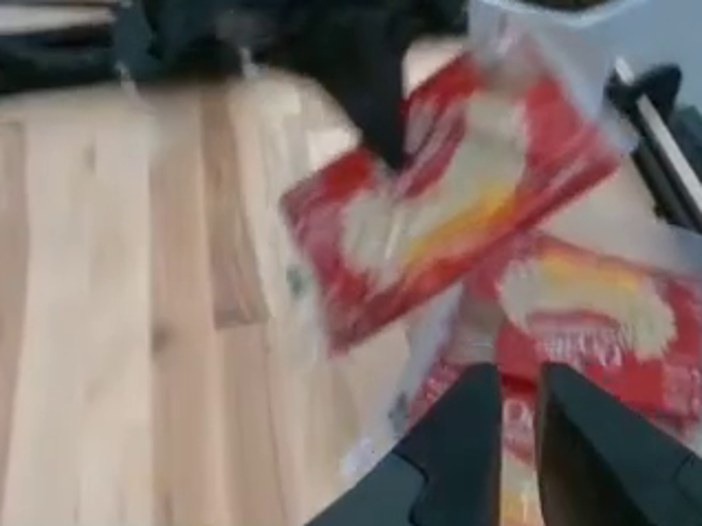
**Find the distance between the point at x=476, y=320 and the camera. Measure in cm. Format: JSON**
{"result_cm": 43}

**Locate the held bag with one point. Format: JSON**
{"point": [443, 205]}

**Would you say the point at x=271, y=139 or the point at x=326, y=476 is farther from the camera? Format: JSON**
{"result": "point at x=271, y=139"}

